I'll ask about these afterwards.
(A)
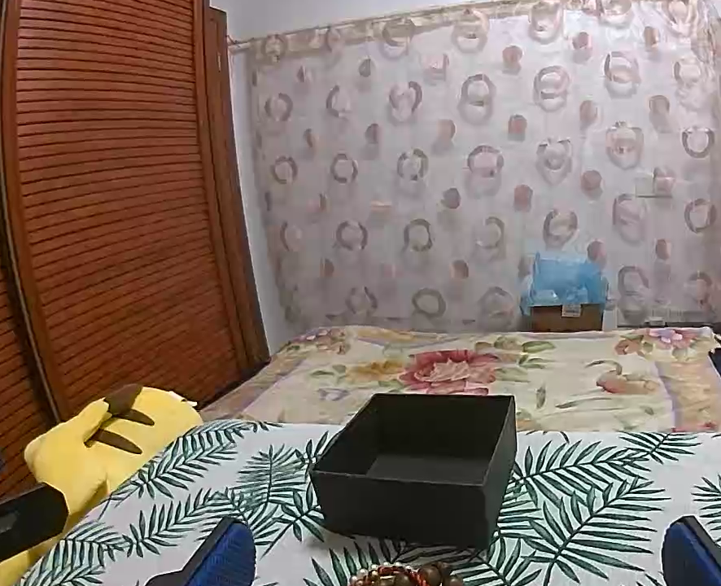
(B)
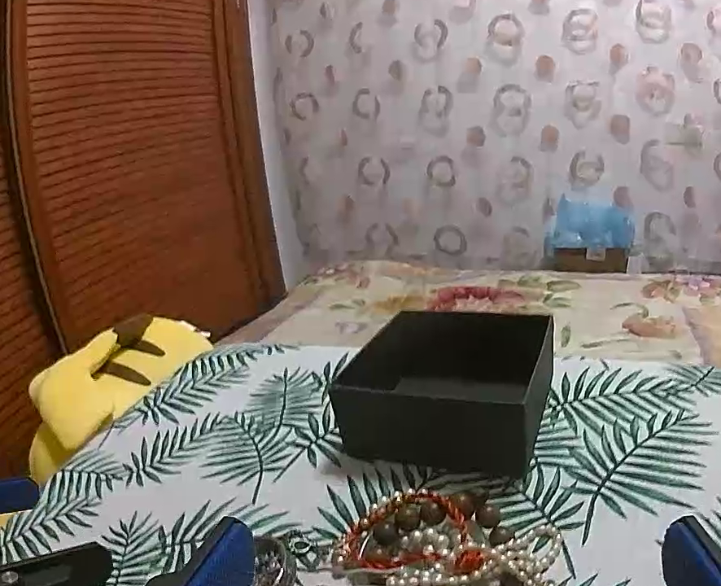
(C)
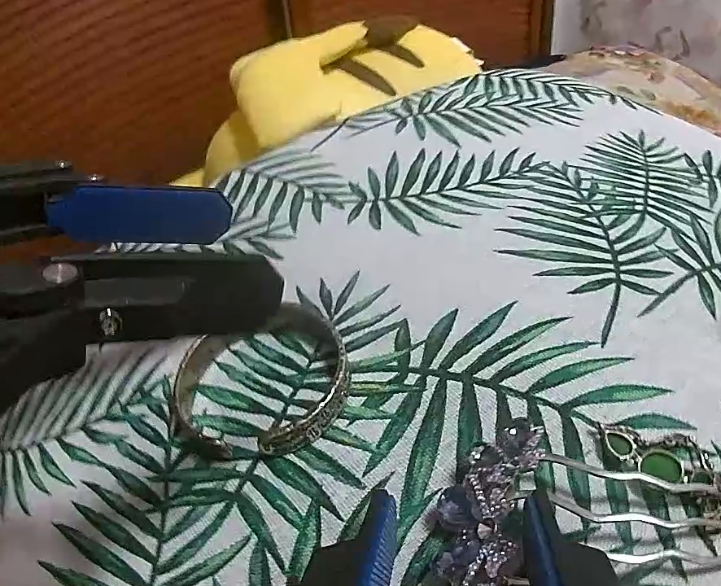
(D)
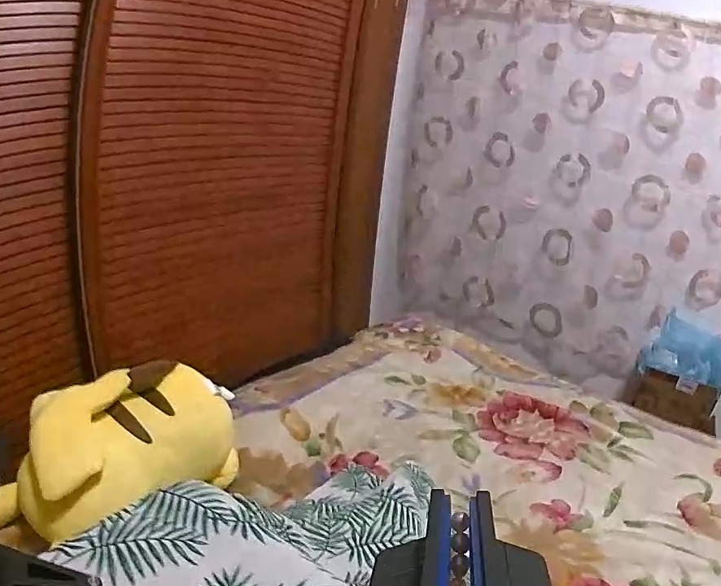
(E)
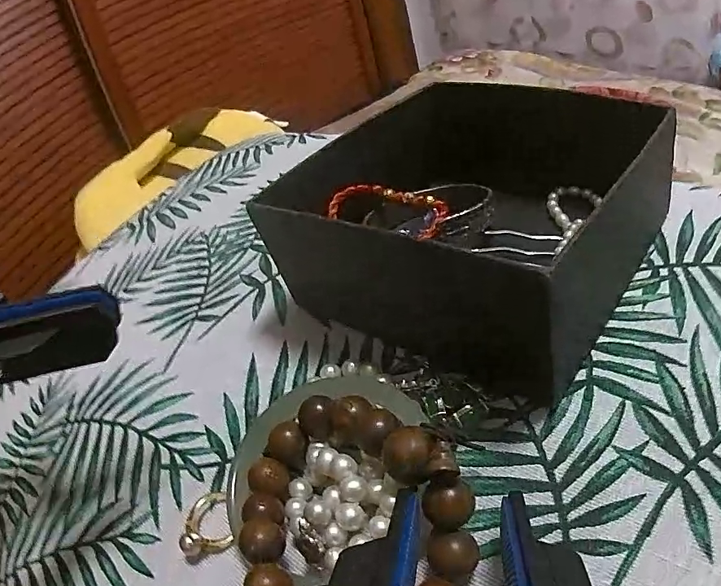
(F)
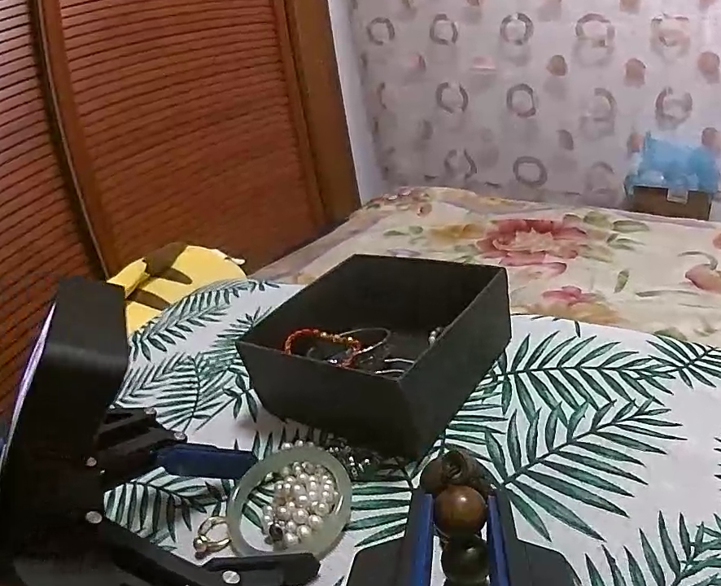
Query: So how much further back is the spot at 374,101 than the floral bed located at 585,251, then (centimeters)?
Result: 124 cm
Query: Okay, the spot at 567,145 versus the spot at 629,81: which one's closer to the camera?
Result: the spot at 629,81
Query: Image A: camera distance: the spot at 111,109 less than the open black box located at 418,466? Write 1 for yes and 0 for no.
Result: 0
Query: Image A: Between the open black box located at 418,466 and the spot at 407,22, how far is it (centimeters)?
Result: 219 cm
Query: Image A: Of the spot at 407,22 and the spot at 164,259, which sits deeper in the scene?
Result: the spot at 407,22
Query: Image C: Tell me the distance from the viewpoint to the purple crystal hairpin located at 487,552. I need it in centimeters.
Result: 11 cm
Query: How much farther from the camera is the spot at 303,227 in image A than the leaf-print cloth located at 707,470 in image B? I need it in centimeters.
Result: 222 cm
